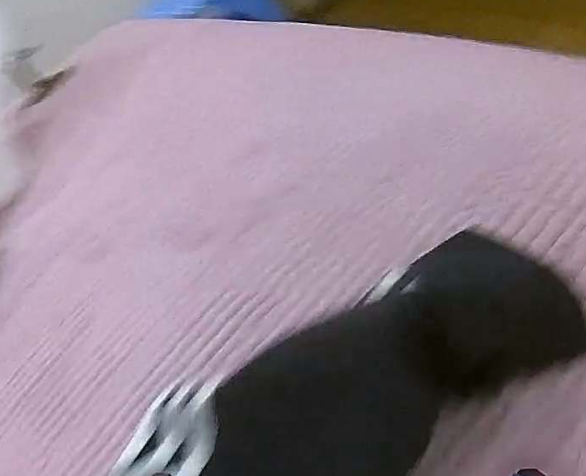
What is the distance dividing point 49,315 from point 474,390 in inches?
14.69

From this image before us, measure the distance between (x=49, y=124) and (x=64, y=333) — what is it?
496 mm

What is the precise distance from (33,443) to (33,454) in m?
0.01

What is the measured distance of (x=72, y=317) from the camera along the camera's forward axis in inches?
18.82

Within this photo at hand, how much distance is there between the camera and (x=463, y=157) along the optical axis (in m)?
0.38

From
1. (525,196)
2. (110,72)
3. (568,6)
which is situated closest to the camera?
(525,196)

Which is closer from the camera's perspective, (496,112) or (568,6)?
(496,112)

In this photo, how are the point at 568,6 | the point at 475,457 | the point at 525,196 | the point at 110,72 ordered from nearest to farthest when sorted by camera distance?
the point at 475,457 < the point at 525,196 < the point at 110,72 < the point at 568,6

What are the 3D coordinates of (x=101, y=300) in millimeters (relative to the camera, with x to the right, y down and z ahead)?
(-147, 45, 472)

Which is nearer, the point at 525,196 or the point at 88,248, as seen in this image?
the point at 525,196

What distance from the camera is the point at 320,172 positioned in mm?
438

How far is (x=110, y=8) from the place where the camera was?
1866 millimetres

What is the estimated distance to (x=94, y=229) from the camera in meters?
0.56

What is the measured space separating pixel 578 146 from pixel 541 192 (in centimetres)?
4.1

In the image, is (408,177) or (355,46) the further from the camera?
(355,46)

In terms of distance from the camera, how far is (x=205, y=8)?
1.26 metres

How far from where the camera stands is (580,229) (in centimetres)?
29.5

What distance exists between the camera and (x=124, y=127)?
691 mm

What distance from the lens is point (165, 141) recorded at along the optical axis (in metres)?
0.61

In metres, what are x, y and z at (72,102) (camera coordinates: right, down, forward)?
(-0.318, -0.202, 0.874)

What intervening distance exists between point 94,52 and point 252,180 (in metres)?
0.70

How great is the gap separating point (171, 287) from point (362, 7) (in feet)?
6.21

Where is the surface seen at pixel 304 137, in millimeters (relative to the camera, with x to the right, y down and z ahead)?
(8, -77, 483)
